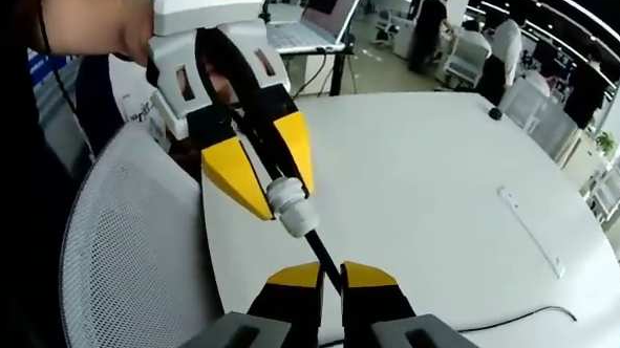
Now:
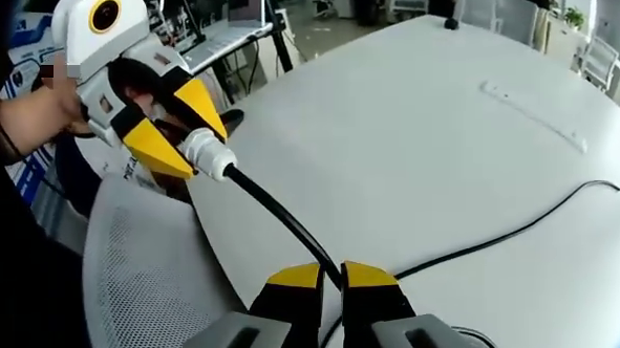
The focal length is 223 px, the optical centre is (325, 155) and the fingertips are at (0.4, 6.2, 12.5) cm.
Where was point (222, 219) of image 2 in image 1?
[228, 217]
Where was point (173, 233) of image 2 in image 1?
[174, 208]
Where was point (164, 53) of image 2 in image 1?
[268, 56]
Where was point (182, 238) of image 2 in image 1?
[180, 216]
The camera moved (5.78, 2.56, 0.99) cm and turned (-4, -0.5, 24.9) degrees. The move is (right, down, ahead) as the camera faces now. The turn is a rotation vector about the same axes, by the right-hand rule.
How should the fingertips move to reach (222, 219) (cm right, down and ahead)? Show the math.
Match in image 1: (228, 217)
Lens distortion: too large to triangulate
Depth by eye ≈ 29.3 cm
Right of the camera ≈ -15.1 cm
Down from the camera ≈ 9.4 cm
Offset = (right, down, depth) - fingertips = (-15.1, 9.4, 29.3) - (0.4, 6.2, 12.5) = (-15.5, 3.2, 16.8) cm
Would closing now pinch that exact spot? no
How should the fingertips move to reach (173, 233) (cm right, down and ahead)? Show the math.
Match in image 1: (174, 208)
Lens distortion: too large to triangulate
Depth by eye ≈ 25.5 cm
Right of the camera ≈ -22.2 cm
Down from the camera ≈ 11.4 cm
Offset = (right, down, depth) - fingertips = (-22.2, 11.4, 25.5) - (0.4, 6.2, 12.5) = (-22.6, 5.2, 13.0) cm
Would closing now pinch that exact spot? no
